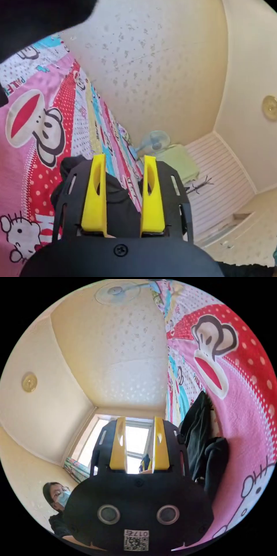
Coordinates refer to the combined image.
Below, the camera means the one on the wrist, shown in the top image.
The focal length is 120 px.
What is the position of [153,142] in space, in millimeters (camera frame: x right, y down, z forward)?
(223, 59, 1753)

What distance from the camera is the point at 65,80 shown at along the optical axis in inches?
20.14

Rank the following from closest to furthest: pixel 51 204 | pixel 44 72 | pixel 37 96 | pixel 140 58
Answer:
pixel 51 204 → pixel 37 96 → pixel 44 72 → pixel 140 58

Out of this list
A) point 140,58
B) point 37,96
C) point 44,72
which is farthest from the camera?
point 140,58

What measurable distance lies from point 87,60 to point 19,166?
1.35 m

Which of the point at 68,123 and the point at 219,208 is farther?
the point at 219,208

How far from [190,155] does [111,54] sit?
9.583 feet

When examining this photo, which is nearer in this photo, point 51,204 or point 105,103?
point 51,204

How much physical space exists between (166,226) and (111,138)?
0.95 m

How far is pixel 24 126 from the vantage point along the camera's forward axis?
0.16 metres

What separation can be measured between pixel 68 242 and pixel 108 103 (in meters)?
1.65

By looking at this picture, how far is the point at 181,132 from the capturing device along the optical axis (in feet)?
8.91

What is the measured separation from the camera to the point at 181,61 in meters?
1.47

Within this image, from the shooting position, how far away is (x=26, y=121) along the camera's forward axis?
0.567ft

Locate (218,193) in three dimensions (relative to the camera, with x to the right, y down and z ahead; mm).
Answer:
(1979, 1224, 2318)

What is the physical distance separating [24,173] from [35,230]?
91mm

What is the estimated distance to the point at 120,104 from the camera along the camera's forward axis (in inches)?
64.40

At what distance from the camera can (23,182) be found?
0.12 meters

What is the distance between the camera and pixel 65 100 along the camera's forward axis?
1.328 ft

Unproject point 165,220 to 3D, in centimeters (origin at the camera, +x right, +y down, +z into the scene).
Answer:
(1.8, 4.9, 5.9)

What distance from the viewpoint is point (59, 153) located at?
24.5 centimetres

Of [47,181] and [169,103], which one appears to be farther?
[169,103]

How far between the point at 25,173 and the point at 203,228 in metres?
3.19
